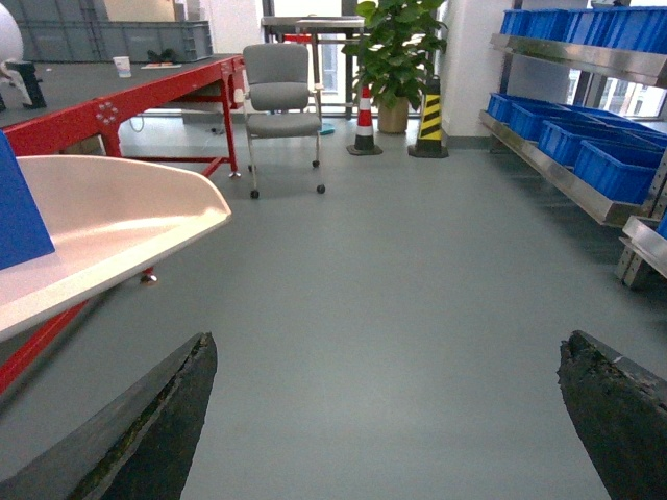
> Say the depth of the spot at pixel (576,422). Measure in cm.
approximately 9.0 cm
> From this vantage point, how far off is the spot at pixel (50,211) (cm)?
approximately 28.8 cm
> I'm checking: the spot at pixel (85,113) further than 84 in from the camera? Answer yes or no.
no
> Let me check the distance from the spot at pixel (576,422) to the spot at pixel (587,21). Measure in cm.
approximately 242.6 cm
